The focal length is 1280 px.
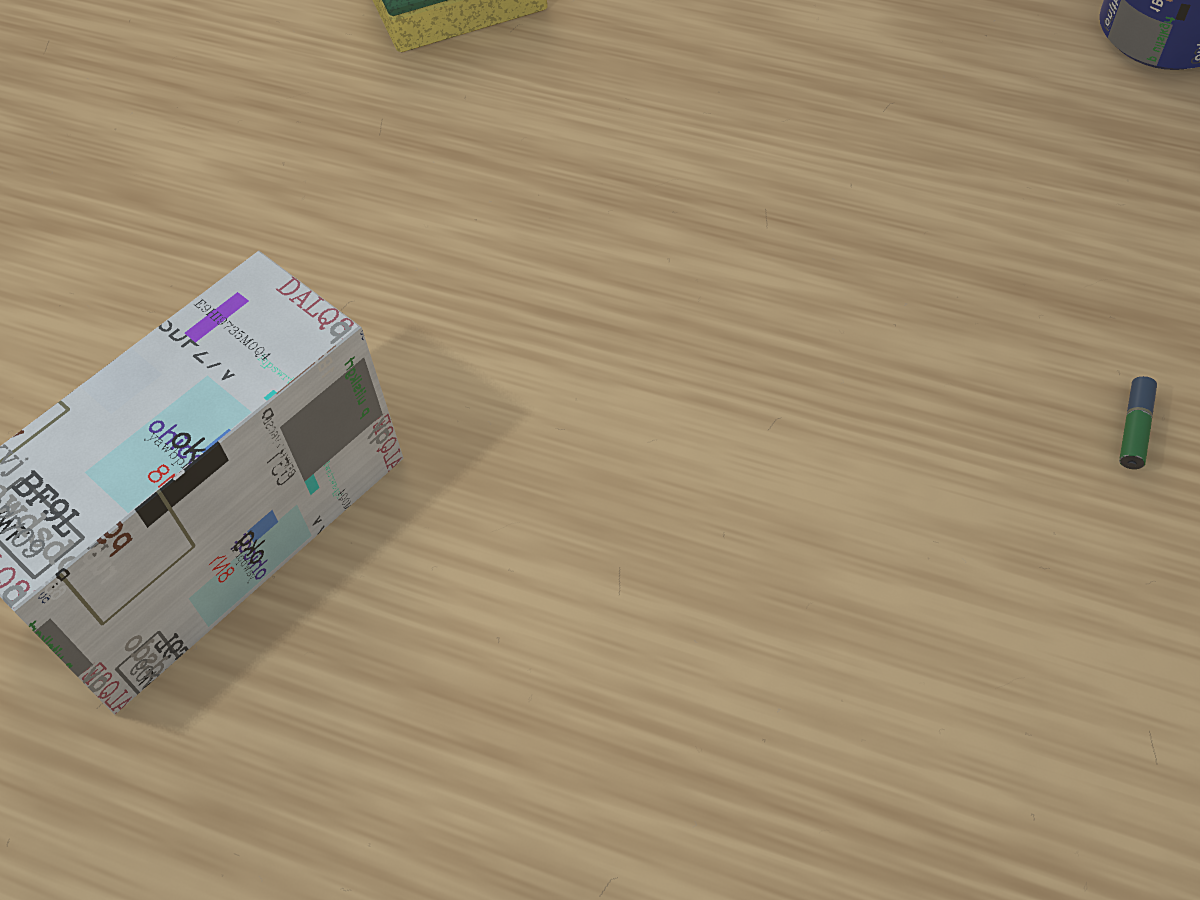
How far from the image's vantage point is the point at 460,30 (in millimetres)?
720

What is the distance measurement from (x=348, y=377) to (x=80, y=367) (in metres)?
0.180

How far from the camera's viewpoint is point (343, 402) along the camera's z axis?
1.668 ft

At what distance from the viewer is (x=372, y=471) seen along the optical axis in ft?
1.817

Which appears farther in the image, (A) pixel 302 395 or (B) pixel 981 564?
(B) pixel 981 564

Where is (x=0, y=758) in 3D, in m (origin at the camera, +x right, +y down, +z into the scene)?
(-0.235, 0.121, 0.500)

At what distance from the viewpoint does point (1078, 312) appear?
597mm

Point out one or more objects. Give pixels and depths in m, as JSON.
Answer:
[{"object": "battery", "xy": [1138, 423], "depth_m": 0.549}]

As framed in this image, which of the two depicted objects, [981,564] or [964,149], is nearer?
[981,564]

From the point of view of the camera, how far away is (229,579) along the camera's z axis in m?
0.516

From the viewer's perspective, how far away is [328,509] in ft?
1.784

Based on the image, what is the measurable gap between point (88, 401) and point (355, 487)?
118mm

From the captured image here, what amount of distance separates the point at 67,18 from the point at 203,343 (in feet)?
1.220

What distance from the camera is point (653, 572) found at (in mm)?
532

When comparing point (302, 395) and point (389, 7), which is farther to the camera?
point (389, 7)

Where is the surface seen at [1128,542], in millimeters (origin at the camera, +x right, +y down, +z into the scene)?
(219, 38, 530)

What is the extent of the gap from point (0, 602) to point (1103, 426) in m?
0.480

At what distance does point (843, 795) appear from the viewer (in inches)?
18.80
